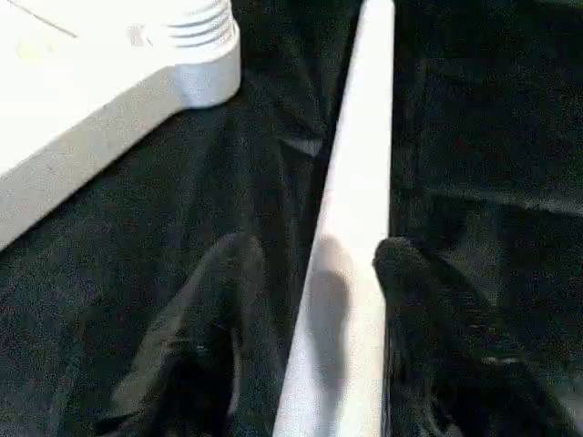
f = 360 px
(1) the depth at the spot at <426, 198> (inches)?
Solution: 8.1 in.
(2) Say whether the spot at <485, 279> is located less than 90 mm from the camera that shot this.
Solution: No.
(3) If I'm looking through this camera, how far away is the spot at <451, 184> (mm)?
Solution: 213 mm.
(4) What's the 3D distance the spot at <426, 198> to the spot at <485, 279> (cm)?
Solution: 5.4 cm.
